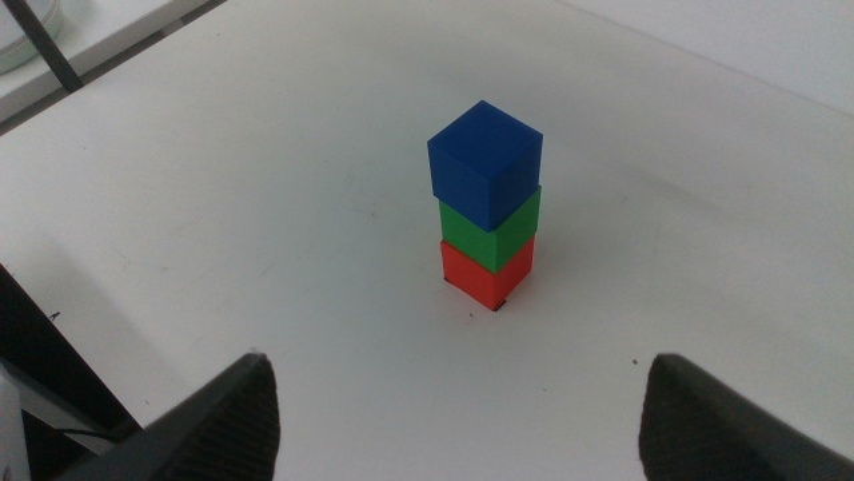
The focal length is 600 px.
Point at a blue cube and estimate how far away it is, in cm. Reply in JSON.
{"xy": [485, 151], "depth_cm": 35.0}
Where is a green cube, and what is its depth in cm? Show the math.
Position in the image: (490, 247)
Opposite edges: (446, 240), (537, 226)
Size in pixels = √((537 − 446)² + (240 − 226)²) = 92 px
Physical size ≈ 6.5 cm
Depth = focal length × physical size ÷ size in pixels = 600 × 6.5 ÷ 92 = 42.4 cm
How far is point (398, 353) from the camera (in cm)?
45.3
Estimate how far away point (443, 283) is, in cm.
48.3
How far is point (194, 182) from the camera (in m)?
0.57
